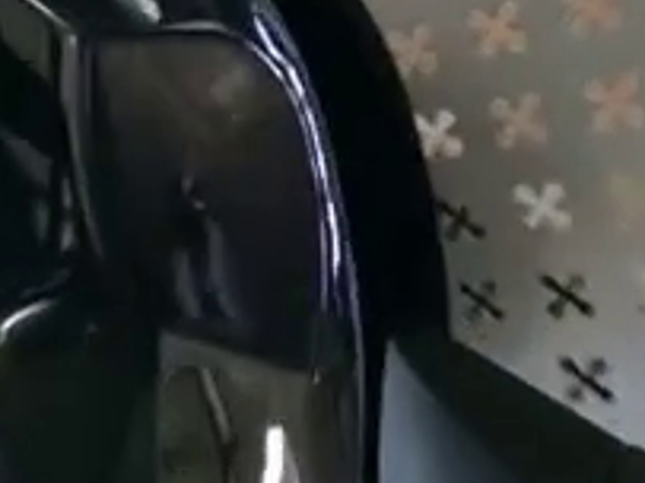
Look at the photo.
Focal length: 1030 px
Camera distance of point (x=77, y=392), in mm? Estimated at 81 millimetres.
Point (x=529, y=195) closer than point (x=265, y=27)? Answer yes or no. No.
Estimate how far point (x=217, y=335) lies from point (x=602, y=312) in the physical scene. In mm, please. About 46 millimetres.
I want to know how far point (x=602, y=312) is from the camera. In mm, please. Point (x=602, y=312) sits about 129 millimetres away.
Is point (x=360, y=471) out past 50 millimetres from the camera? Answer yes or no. Yes.
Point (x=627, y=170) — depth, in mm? Estimated at 121 millimetres.
